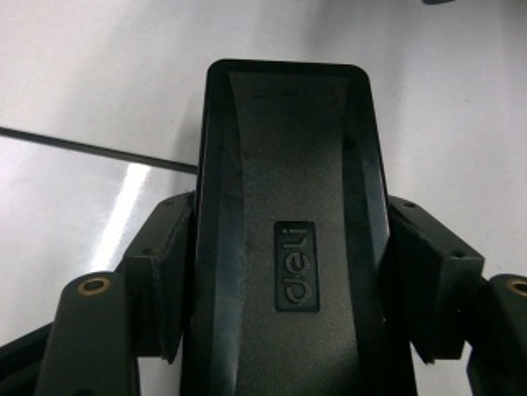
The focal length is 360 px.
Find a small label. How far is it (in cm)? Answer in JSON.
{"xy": [287, 248], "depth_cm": 7.9}
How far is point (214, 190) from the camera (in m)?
0.083
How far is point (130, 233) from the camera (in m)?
0.114
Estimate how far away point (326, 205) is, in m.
0.083
